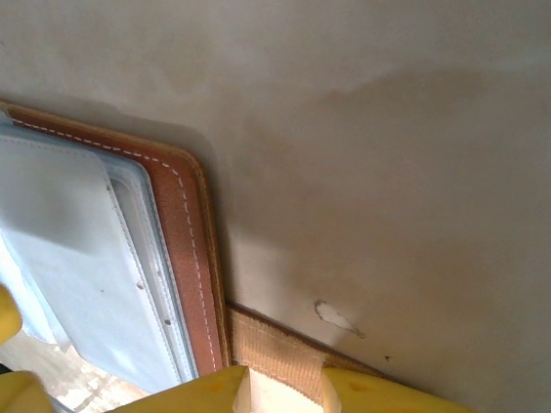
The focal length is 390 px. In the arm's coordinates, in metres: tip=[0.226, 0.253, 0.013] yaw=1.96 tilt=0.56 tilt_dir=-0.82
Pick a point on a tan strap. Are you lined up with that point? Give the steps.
Tan strap: at (272, 347)
Where the gripper would land: (297, 370)
Error right in the image ≈ -0.007 m
Error up in the image ≈ 0.005 m
Image right, in the arm's axes = (cos(yaw), sin(yaw)) = (cos(1.96), sin(1.96)) = (-0.379, 0.925)
Image up, in the arm's axes = (-sin(yaw), cos(yaw)) = (-0.925, -0.379)
Move = error right × image right + error up × image up = -0.007 × (-0.379, 0.925) + 0.005 × (-0.925, -0.379) = (-0.002, -0.008) m
New position = tip + move = (0.226, 0.253) + (-0.002, -0.008) = (0.224, 0.245) m
Length of the move = √((-0.002)² + (-0.008)²) = 0.008 m
Lined up (within 0.02 m)? 0.008 < 0.02, so yes
